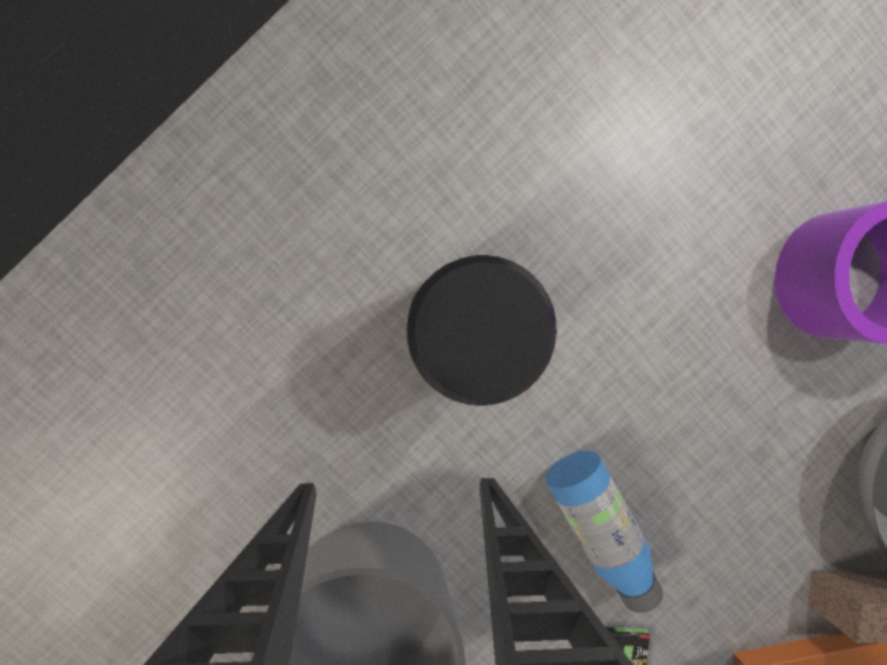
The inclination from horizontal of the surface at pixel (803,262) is 90°.
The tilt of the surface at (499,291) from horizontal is 0°.
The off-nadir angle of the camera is 6°.
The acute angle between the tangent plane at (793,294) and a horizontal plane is 90°.
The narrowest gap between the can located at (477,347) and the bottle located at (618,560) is 3.6 inches.
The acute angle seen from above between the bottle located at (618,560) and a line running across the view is 60°.
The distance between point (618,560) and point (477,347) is 7.9 inches.
